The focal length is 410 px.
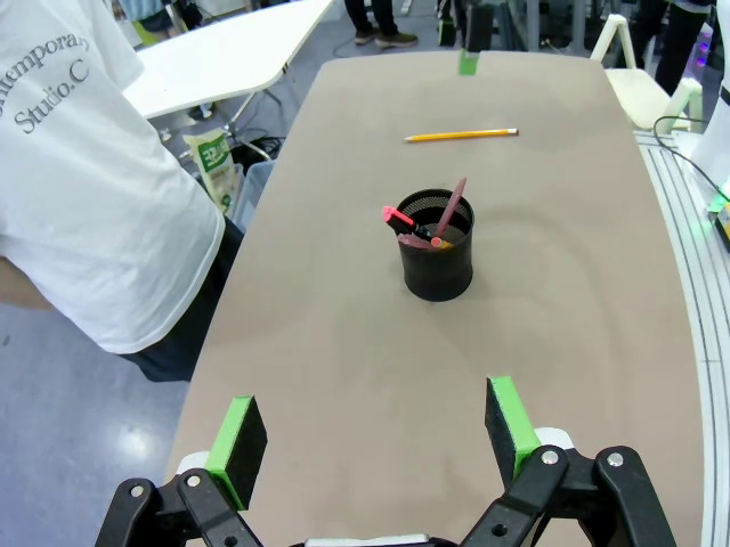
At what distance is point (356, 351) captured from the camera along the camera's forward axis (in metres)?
0.46

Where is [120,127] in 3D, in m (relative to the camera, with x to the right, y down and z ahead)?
(-0.362, -0.227, 0.500)

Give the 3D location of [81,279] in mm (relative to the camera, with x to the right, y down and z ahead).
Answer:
(-420, -3, 506)

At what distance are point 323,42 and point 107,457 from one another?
3235 millimetres

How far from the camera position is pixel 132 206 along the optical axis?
52.7 centimetres

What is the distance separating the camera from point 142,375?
5.391ft

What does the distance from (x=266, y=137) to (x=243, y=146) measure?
0.625ft

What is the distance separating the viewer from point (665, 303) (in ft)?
1.33

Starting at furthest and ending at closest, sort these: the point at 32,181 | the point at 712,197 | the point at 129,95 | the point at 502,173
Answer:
the point at 129,95 → the point at 712,197 → the point at 502,173 → the point at 32,181

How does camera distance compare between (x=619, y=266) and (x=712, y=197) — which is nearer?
(x=619, y=266)

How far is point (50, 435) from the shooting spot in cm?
155.8

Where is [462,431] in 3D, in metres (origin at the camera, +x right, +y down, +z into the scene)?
(0.095, 0.149, 0.389)

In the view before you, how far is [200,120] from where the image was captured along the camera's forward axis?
8.893ft

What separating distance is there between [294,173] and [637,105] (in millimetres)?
946

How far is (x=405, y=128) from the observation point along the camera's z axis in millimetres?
650

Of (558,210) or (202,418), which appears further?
(558,210)

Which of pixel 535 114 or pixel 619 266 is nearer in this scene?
pixel 619 266

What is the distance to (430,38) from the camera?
2684 mm

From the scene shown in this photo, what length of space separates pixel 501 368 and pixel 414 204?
0.648 feet

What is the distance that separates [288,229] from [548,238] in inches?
13.94

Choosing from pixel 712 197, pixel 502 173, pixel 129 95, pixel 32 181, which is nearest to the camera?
pixel 32 181

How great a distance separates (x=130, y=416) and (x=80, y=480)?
438 mm

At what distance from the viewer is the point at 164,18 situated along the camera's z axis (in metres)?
2.02
